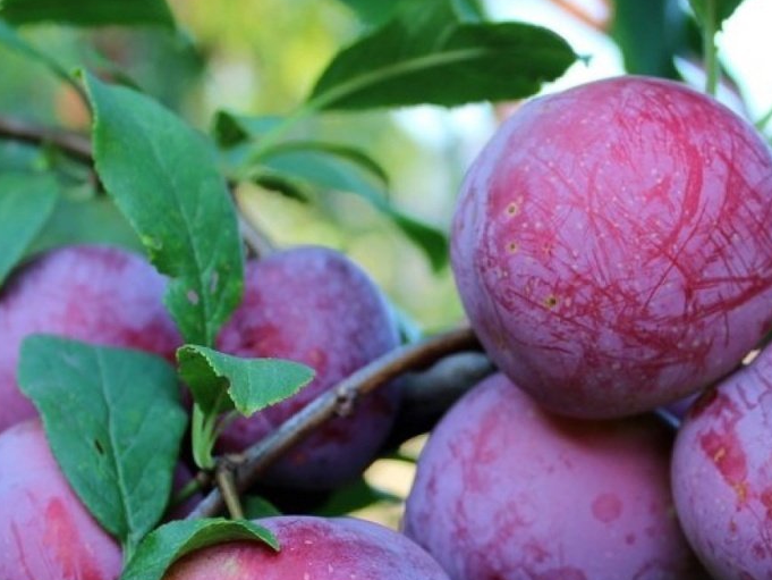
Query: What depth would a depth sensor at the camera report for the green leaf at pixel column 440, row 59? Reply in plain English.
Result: Depth: 0.330 m.
